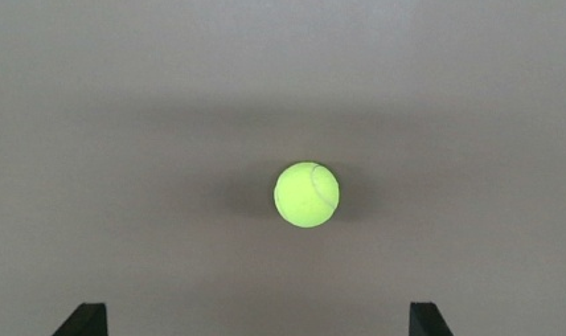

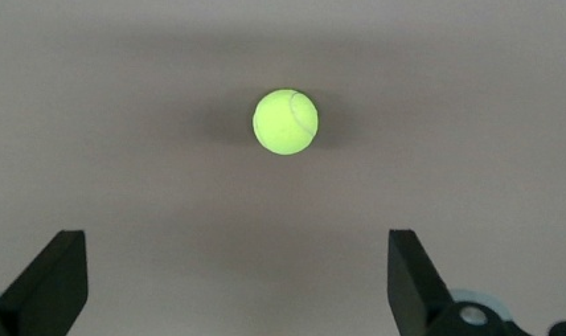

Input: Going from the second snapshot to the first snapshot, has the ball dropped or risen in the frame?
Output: dropped
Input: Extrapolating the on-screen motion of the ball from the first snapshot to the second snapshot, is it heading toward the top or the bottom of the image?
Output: the top
